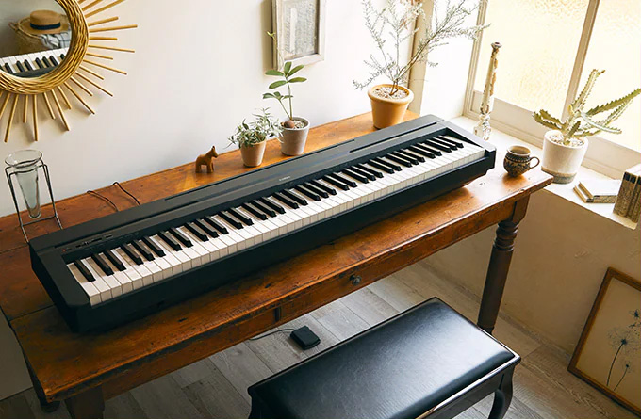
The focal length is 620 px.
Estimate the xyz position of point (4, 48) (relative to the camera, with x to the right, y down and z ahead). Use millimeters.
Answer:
(-861, -439, 1682)

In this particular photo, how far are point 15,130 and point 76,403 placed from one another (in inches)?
34.2

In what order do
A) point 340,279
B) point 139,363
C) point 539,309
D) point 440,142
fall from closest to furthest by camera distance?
point 139,363, point 340,279, point 440,142, point 539,309

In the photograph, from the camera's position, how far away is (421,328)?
183 centimetres

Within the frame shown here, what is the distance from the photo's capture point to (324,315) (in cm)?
266

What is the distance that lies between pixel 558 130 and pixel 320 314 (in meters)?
1.23

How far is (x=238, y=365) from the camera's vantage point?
7.86ft

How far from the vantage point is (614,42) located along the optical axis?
7.52 ft

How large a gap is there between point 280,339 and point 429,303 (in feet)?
2.67

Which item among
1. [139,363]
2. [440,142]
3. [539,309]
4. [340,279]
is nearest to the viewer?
[139,363]

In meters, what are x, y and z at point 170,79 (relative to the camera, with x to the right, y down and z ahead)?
(-0.50, -0.43, 2.03)

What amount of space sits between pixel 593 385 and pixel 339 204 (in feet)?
4.47

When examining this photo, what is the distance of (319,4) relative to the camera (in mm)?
2240

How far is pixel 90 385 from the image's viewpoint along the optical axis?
1315mm

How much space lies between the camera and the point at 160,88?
2025mm

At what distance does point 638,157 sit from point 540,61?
0.56m

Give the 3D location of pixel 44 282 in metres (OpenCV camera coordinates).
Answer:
(-0.65, 0.17, 1.45)

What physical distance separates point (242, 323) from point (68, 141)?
846 mm

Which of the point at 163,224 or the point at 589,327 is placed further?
the point at 589,327

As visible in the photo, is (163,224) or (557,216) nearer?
(163,224)

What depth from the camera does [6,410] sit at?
219 cm

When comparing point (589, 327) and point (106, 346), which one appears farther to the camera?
point (589, 327)

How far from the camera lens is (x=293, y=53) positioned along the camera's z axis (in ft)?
7.43
